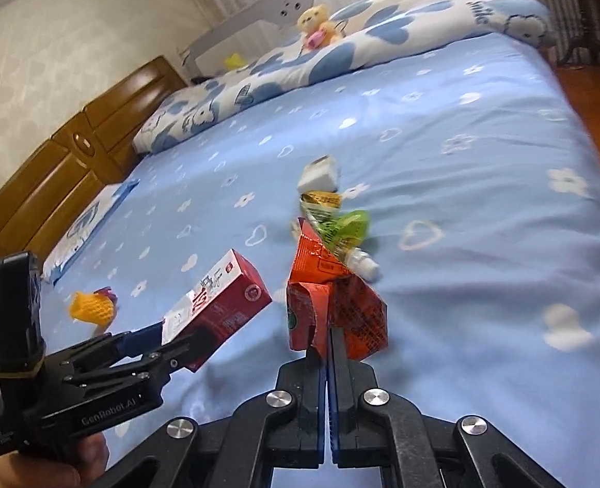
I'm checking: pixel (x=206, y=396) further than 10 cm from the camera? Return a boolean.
true
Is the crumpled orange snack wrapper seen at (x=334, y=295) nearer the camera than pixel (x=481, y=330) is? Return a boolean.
true
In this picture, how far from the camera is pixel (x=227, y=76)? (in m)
1.296 m
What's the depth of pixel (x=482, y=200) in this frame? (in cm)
20.7 cm
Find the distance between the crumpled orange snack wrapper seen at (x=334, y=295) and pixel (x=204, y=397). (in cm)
16.2 cm
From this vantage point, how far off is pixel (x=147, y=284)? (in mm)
459 mm
